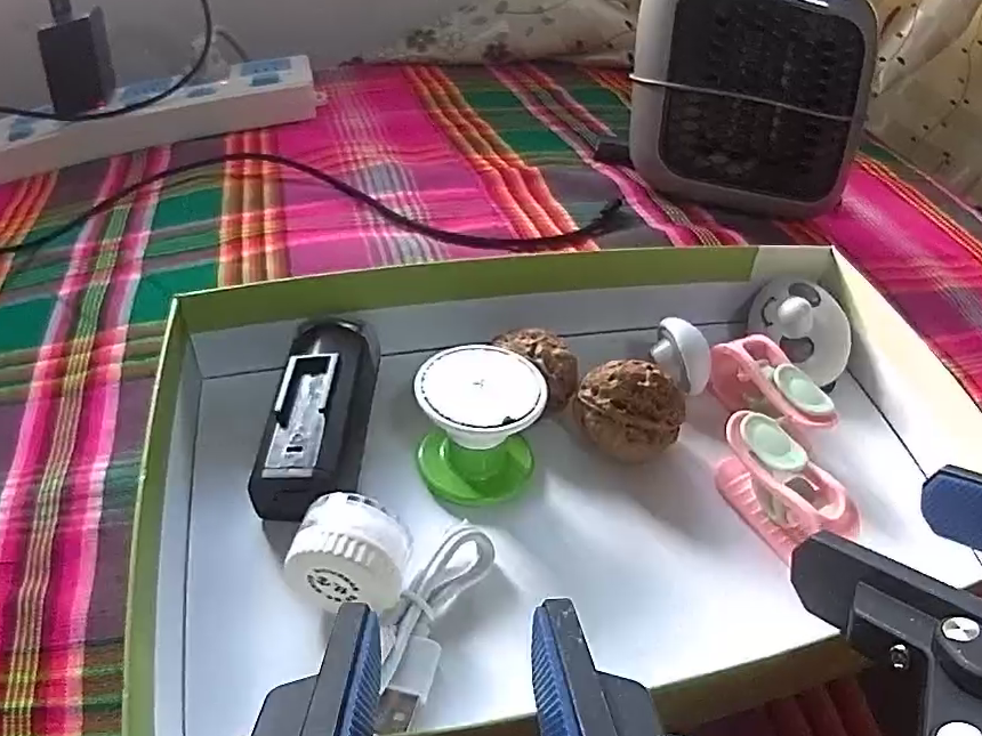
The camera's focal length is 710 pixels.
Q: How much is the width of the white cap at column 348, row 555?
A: 2.6cm
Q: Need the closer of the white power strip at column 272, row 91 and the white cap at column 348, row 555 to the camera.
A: the white cap
